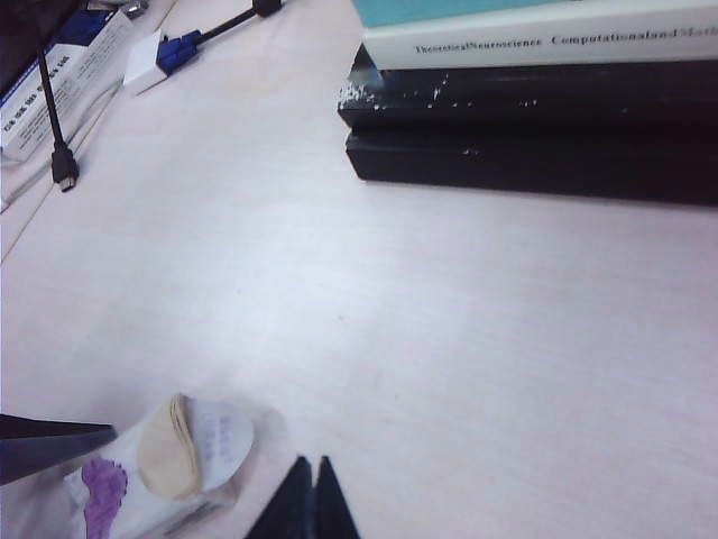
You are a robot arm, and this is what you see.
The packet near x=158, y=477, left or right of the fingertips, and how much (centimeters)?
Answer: 8.4cm left, approximately.
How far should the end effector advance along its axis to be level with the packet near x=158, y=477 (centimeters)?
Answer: About 8.0cm along the axis.
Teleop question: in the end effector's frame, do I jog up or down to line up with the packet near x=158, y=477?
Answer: Move down.
